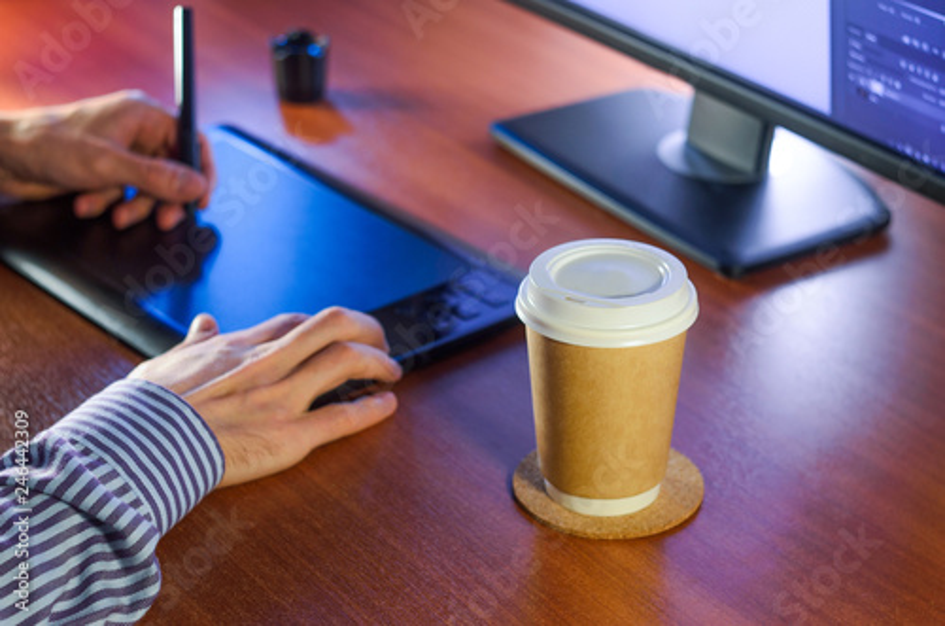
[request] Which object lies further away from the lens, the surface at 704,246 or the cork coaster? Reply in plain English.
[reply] Looks like the surface at 704,246.
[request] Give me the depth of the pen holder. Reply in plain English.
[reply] I'd say 129.1 cm.
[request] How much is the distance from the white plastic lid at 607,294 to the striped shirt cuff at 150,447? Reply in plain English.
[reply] roughly 23.6 cm
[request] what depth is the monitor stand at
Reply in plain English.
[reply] Depth: 116.5 cm.
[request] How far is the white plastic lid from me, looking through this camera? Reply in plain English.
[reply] Depth: 81.0 cm.
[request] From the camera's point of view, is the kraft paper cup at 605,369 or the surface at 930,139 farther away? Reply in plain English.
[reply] That's the surface at 930,139.
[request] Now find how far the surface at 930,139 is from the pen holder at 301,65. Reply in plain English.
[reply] roughly 49.4 cm
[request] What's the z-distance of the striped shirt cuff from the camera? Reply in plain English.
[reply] 85.7 cm or so.
